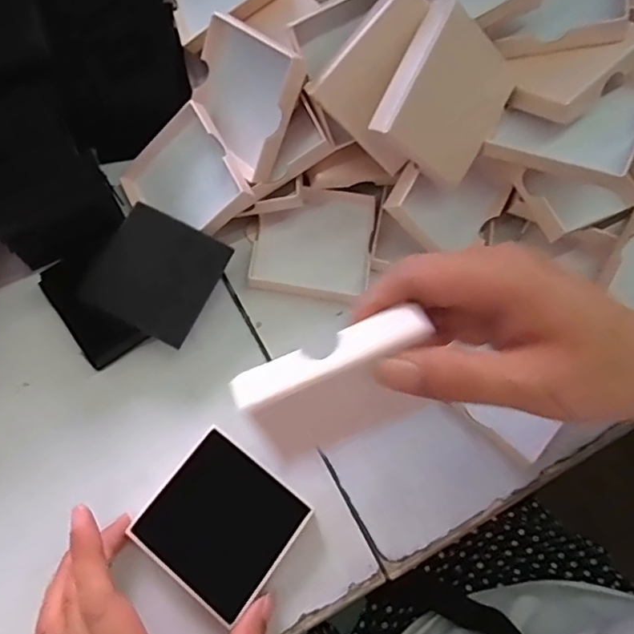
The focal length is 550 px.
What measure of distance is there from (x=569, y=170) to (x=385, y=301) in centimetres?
19.2

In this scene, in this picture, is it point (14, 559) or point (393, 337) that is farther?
point (14, 559)

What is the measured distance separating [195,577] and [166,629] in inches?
1.17

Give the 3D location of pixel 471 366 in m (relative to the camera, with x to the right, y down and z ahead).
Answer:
(0.056, 0.018, 0.212)

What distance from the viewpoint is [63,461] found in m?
0.313

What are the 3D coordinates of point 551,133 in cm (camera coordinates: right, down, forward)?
(15.0, -12.0, 37.1)

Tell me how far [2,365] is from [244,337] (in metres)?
0.152

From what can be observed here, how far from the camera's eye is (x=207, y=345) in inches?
13.89

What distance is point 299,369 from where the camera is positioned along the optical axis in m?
0.217

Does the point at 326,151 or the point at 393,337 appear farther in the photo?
the point at 326,151

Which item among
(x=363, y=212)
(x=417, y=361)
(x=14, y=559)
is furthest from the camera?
(x=363, y=212)

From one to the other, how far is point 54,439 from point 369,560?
0.641ft

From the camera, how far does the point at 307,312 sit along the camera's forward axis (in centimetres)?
36.3

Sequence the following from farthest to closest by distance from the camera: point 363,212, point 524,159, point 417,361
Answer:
point 363,212
point 524,159
point 417,361

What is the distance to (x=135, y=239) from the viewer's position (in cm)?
32.5

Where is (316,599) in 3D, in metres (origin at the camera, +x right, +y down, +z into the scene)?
(-0.002, 0.154, 0.310)

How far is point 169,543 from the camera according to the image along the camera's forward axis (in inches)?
11.79

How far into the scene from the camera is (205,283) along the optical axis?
33.6cm

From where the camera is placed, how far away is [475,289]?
21.5 cm

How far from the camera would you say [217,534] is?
0.306 metres

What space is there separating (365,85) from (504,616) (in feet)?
1.186

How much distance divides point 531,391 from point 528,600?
278 millimetres

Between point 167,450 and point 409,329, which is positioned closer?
point 409,329
